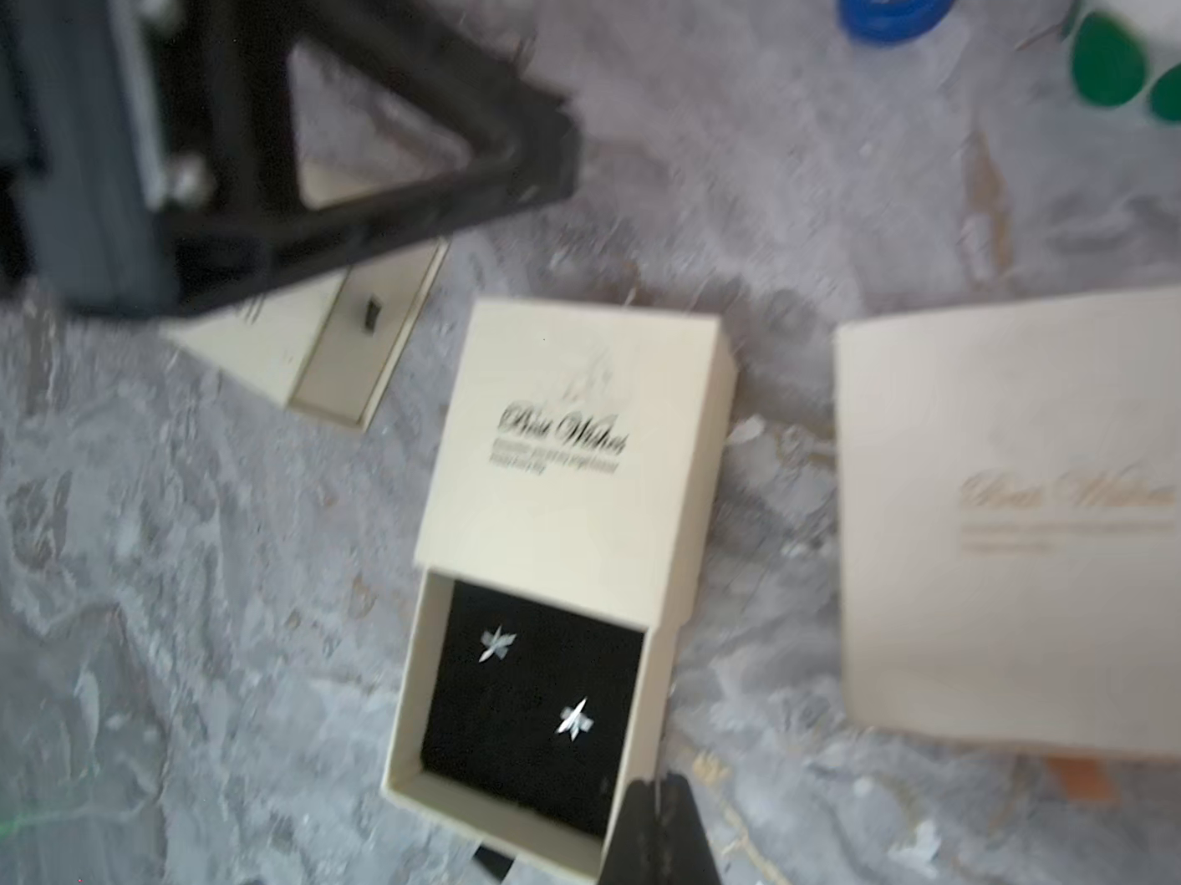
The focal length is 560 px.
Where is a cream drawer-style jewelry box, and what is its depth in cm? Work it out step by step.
Pixel: (585, 430)
Edge pixels: (499, 850), (608, 308)
Span in the image = sqrt((608 - 499)**2 + (850 - 308)**2) = 553 px
Actual span ~ 15.4 cm
Distance = focal length * actual span / span in the image = 560 * 15.4 / 553 = 15.6 cm
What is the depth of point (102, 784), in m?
0.243
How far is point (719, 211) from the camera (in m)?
0.196
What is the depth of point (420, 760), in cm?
19.7
